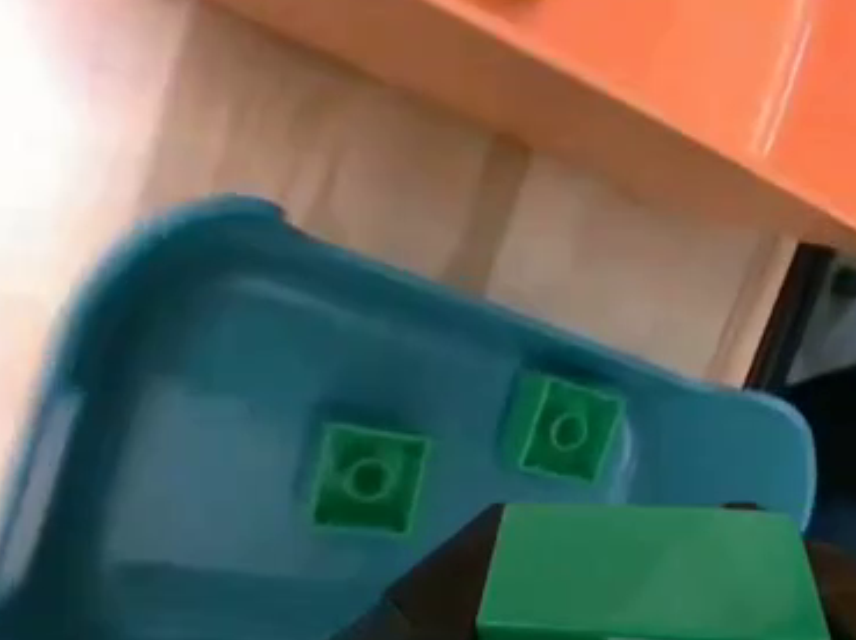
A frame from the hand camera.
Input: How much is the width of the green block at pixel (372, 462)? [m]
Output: 0.033 metres
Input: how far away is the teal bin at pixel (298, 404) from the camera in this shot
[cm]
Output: 23.9 centimetres
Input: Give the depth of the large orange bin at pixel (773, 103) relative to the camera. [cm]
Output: 28.4 centimetres
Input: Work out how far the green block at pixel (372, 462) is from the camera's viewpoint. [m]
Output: 0.239 metres
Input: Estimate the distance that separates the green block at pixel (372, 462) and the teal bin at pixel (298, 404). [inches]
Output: 1.2 inches
